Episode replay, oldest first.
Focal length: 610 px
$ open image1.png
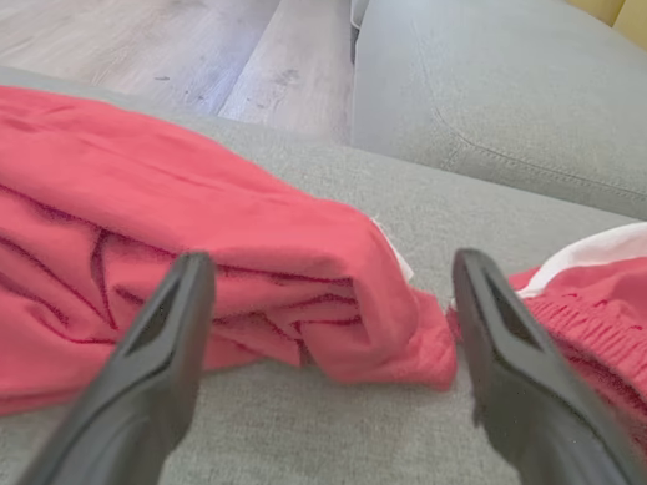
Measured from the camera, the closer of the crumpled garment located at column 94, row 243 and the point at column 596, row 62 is the crumpled garment located at column 94, row 243.
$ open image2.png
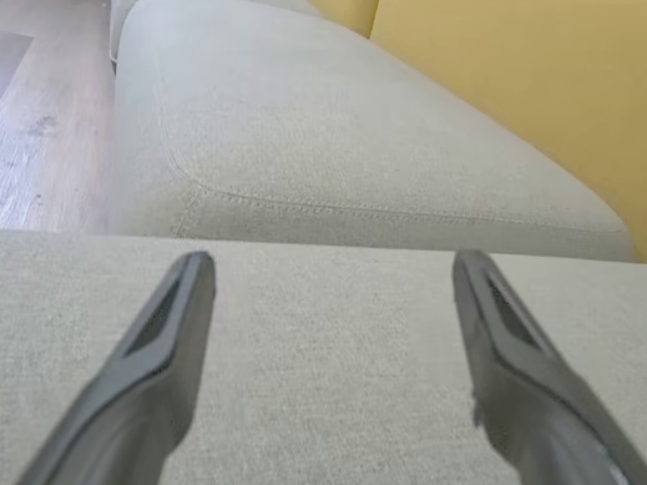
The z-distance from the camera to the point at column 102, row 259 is 319 mm.
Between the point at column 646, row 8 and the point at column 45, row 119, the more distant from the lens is the point at column 45, row 119.
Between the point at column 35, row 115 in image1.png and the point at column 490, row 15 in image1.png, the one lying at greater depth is the point at column 490, row 15 in image1.png.
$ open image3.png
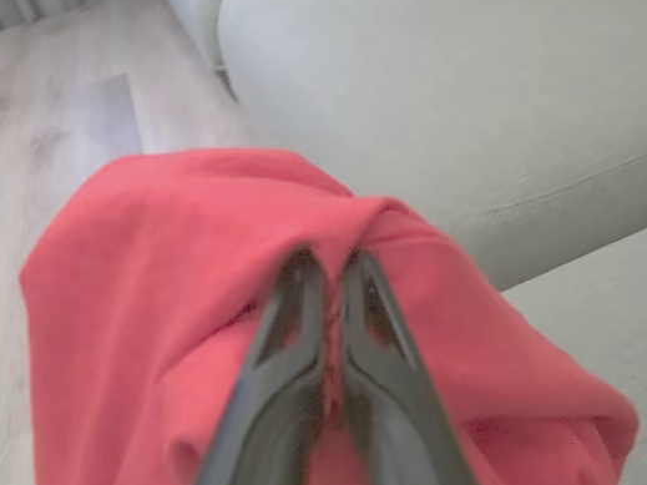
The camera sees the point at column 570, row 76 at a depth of 632 mm.
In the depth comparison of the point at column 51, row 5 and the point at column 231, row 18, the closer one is the point at column 231, row 18.
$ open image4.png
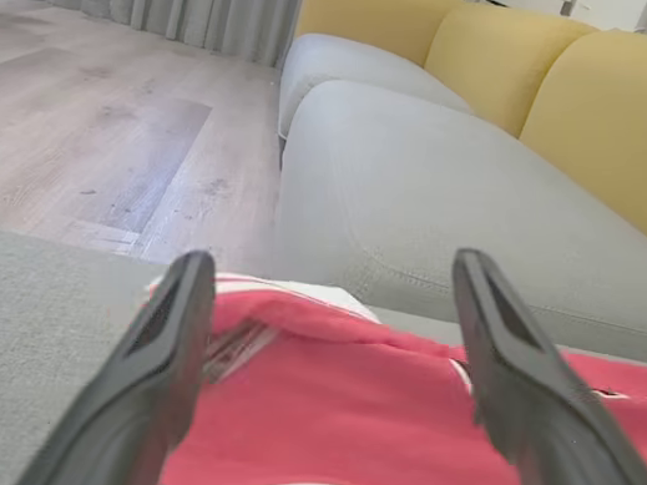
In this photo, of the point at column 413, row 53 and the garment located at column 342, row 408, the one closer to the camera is the garment located at column 342, row 408.
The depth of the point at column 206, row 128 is 2051 mm.
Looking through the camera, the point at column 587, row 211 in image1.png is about 415 mm away.
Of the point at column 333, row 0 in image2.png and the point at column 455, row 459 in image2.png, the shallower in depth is the point at column 455, row 459 in image2.png.
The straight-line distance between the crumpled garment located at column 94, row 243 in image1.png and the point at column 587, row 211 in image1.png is 344 mm.
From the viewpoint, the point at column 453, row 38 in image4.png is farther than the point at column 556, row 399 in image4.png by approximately 2349 mm.
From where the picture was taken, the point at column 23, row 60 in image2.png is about 1786 mm away.
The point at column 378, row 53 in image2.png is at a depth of 1209 mm.
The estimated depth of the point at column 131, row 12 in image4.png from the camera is 3451 mm.
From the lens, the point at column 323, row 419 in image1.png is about 195 mm away.
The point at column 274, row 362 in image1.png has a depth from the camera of 209 mm.
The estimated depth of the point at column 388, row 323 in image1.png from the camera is 182 mm.
